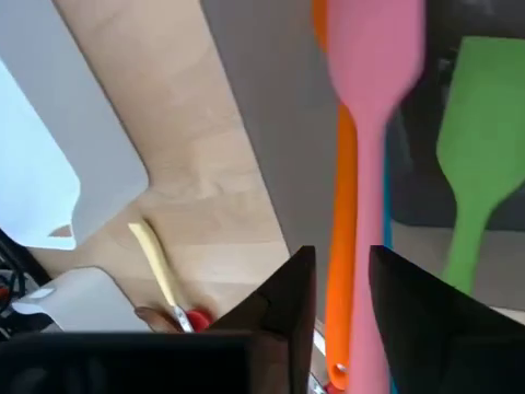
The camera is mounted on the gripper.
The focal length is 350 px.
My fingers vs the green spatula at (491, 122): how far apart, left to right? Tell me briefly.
Roughly 2.4 inches right for the green spatula at (491, 122).

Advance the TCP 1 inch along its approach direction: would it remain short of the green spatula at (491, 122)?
yes

